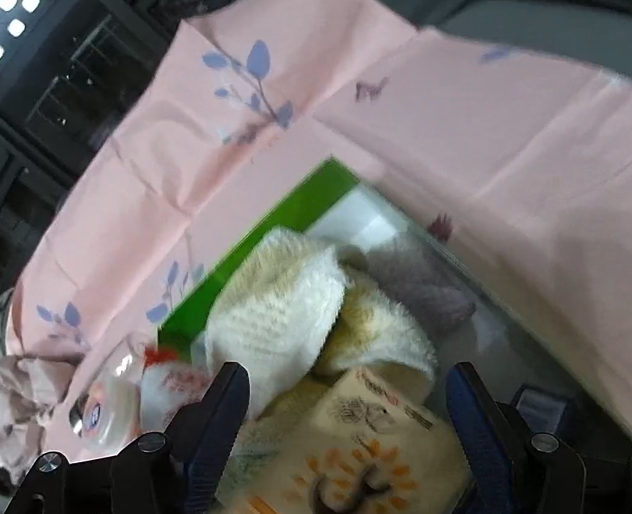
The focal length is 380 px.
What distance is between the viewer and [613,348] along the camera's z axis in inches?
5.68

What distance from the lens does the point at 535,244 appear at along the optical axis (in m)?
0.209

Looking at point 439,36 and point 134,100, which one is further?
point 134,100

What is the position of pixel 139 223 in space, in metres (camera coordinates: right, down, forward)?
(-0.303, -0.059, 0.596)

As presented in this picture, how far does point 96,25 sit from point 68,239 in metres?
0.817

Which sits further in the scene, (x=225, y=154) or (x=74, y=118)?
(x=74, y=118)

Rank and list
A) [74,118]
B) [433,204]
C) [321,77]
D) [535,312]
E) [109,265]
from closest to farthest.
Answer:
[535,312] < [433,204] < [321,77] < [109,265] < [74,118]

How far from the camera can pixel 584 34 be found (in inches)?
11.56

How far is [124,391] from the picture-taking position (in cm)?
23.5

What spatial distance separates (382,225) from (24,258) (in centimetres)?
148.1

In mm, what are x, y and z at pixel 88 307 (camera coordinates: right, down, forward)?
(-444, 92, 634)

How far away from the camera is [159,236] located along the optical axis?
61.4 cm

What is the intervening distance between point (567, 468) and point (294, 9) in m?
0.620

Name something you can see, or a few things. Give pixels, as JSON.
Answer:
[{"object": "tissue pack", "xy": [351, 488]}, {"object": "grey cloth", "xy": [411, 287]}]

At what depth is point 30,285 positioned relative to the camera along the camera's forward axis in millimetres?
623

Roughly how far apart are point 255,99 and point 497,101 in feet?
1.147

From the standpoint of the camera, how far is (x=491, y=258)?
0.225 meters

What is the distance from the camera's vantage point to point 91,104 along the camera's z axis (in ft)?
3.471
